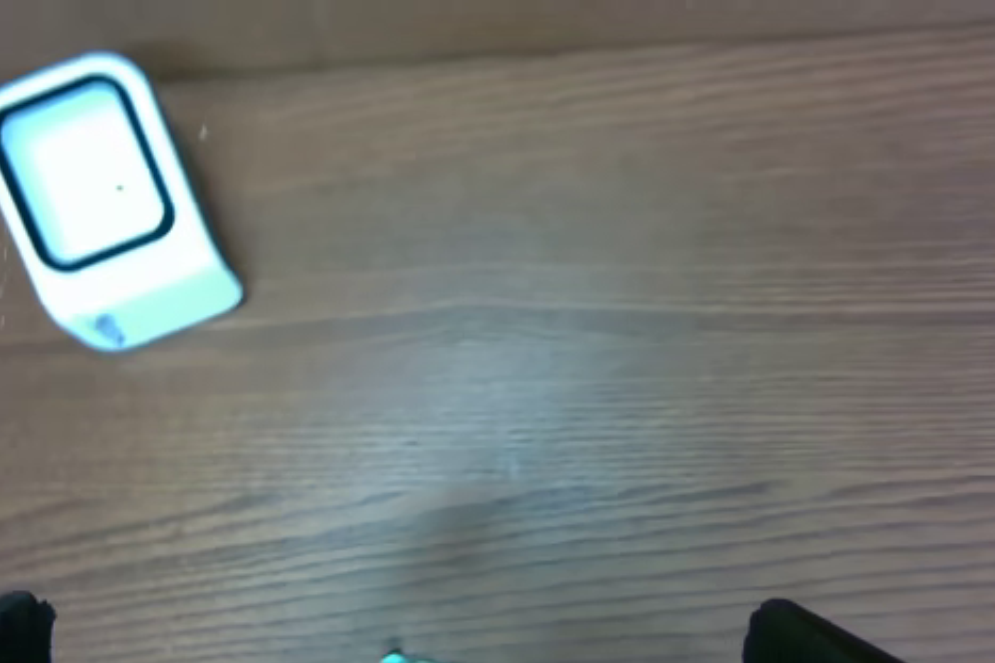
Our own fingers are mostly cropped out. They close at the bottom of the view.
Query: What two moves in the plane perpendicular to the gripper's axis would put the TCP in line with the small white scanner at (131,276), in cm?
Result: left: 14.1 cm and down: 2.3 cm
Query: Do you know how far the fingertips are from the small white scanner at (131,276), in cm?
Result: 29.2 cm
